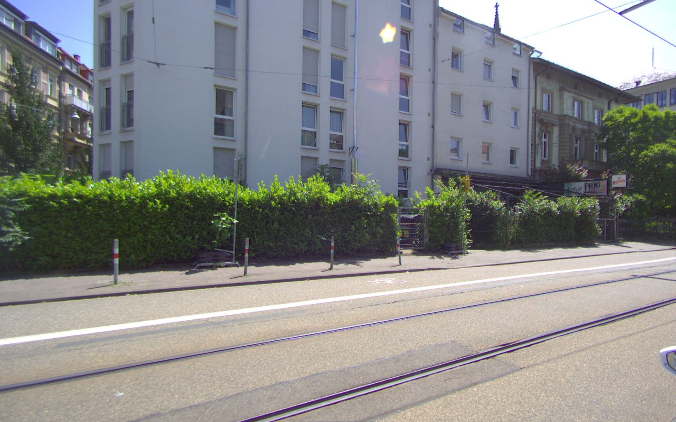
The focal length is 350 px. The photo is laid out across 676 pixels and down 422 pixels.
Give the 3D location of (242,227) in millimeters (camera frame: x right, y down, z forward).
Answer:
(-2924, 382, 10344)

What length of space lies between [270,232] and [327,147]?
8864 mm

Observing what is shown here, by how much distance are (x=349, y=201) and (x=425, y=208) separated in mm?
3635

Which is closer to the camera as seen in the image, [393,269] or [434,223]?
[393,269]

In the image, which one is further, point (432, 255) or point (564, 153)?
point (564, 153)

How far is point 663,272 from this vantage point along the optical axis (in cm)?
926

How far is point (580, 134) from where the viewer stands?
30998 mm

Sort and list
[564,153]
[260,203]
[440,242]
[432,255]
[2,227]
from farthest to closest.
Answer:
[564,153] > [440,242] > [432,255] > [260,203] > [2,227]

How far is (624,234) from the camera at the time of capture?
928 inches

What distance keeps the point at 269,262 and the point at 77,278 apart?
4.44 metres

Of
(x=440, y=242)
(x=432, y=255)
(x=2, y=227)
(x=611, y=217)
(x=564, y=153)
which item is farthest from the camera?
(x=564, y=153)

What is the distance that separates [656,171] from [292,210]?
91.3ft

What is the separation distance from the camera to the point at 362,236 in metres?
12.4

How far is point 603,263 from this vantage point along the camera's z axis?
11371 millimetres

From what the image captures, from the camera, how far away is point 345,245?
476 inches

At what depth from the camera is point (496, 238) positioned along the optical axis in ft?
55.8

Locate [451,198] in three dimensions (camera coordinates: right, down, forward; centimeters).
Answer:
(484, -63, 1510)

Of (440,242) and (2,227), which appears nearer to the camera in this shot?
(2,227)

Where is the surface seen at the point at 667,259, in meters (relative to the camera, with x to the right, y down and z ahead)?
(11.84, 1.59, 12.55)

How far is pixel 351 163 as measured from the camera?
1864 cm

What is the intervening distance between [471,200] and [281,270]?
12.5 m

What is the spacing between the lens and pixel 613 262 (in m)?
11.6

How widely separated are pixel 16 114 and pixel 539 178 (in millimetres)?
40073
